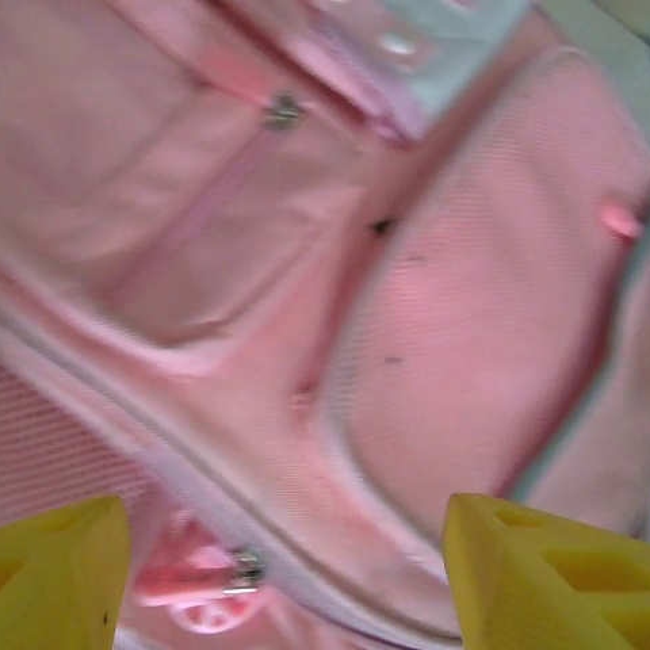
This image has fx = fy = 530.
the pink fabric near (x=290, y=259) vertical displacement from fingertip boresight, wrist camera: 16 mm up.
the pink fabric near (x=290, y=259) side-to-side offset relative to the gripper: 2 mm to the right.
